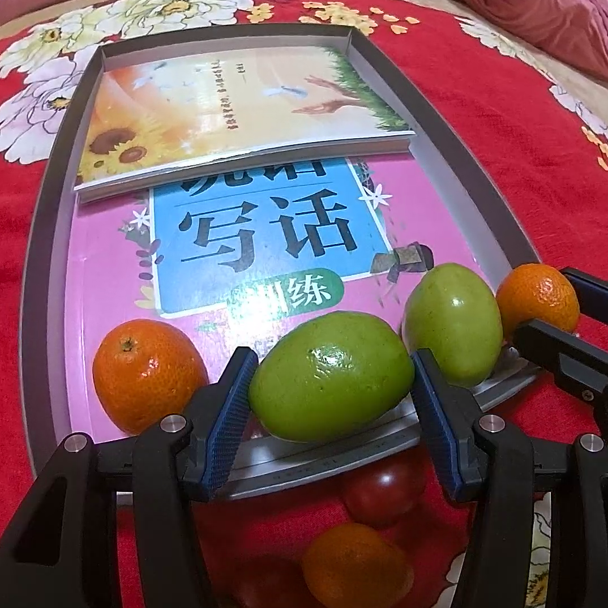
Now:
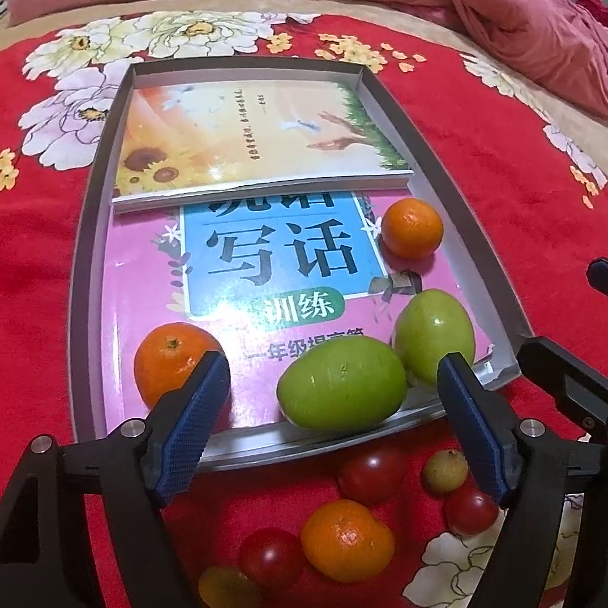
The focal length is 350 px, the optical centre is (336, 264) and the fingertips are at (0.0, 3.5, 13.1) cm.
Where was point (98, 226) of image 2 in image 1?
[59, 217]
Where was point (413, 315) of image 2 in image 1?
[426, 295]
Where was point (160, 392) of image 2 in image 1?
[123, 401]
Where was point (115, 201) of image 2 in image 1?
[78, 189]
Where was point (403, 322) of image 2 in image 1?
[415, 305]
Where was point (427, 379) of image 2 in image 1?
[447, 372]
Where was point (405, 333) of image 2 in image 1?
[416, 317]
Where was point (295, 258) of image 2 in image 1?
[282, 237]
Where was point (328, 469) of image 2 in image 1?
[333, 490]
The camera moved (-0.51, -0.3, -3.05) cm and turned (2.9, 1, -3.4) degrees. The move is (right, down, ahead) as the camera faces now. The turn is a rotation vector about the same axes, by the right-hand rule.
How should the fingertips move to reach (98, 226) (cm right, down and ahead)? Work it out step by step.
Same point in image 1: (59, 217)
Lens distortion: too large to triangulate
Depth ≈ 16.3 cm
Right of the camera ≈ -13.4 cm
Down from the camera ≈ -2.2 cm
Offset = (right, down, depth) - fingertips = (-13.4, -2.2, 16.3) - (0.0, 3.5, 13.1) = (-13.4, -5.7, 3.2) cm
Would closing now pinch that exact spot? no
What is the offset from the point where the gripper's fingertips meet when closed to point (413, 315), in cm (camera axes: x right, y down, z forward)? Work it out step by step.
Same point in image 1: (426, 295)
Lens distortion: small
With the camera's turn undone = (426, 295) rotated by (-2.9, -1, 3.4) degrees = (418, 318)
Shift in x = 418 - 413 = 5 px, too small to triangulate
Depth ≈ 16.0 cm
Right of the camera = (x - centre x) · depth / focal length = (413 - 336) · 16.0 / 350 = 3.5 cm
Down from the camera = (y - centre y) · depth / focal length = (315 - 264) · 16.0 / 350 = 2.3 cm
Offset = (right, down, depth) - fingertips = (3.5, 2.3, 16.0) - (0.0, 3.5, 13.1) = (3.5, -1.2, 2.9) cm
Would closing now pinch that exact spot? no
